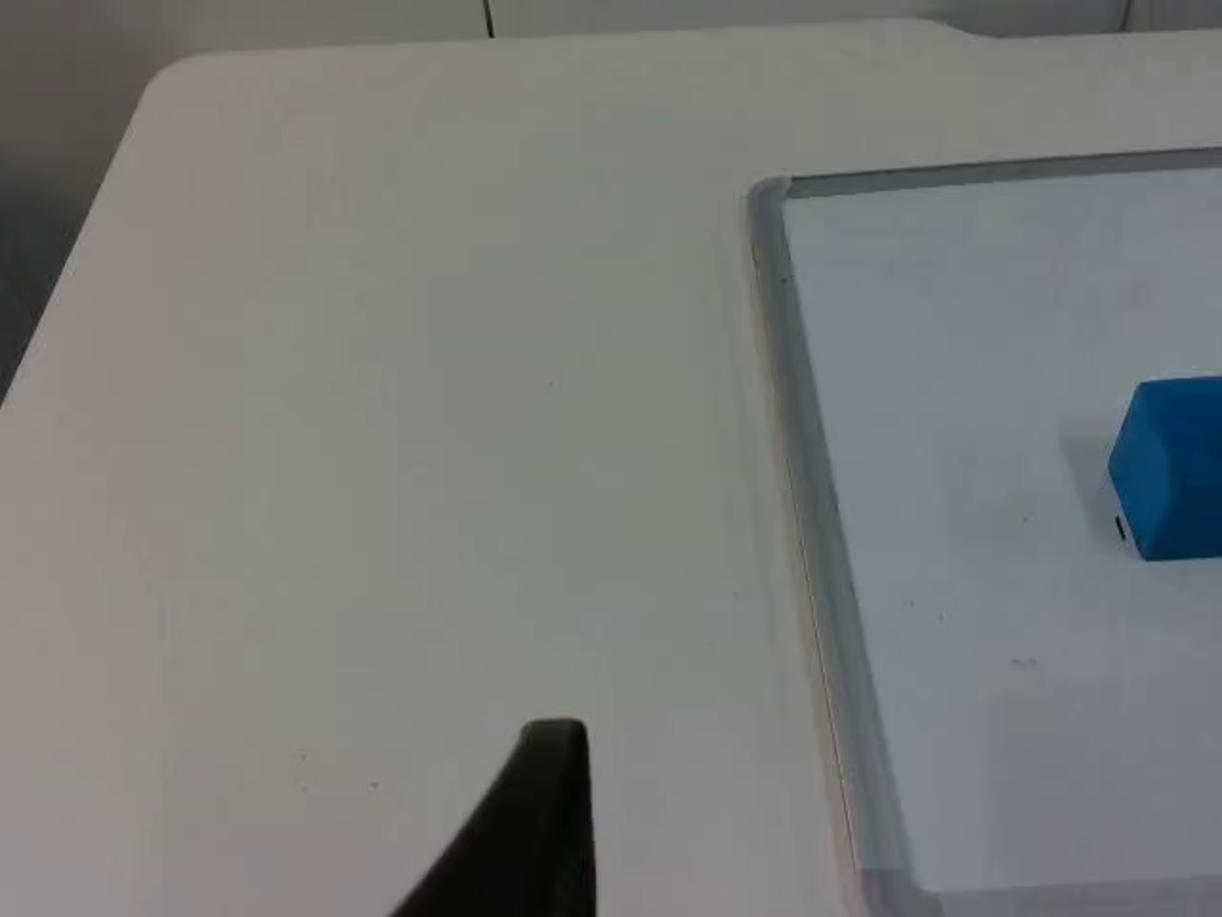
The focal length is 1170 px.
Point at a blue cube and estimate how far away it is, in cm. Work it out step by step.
Pixel: (1165, 467)
Edge pixels: (1165, 381), (1165, 558)
Size in pixels = 558 - 381 = 177 px
Physical size ~ 6.7 cm
Depth = focal length * physical size / size in pixels = 1170 * 6.7 / 177 = 44.3 cm
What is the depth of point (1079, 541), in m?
0.460
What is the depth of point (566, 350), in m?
0.547
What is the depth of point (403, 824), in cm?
40.0
